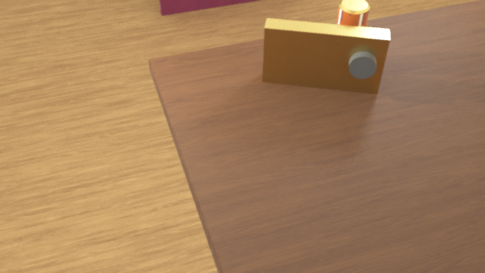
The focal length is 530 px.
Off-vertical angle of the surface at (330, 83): 0 degrees
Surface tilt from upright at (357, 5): 90 degrees
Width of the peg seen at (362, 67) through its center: 4.6 cm
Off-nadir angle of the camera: 47 degrees
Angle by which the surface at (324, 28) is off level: 0 degrees
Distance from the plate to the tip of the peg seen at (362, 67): 1.6 cm
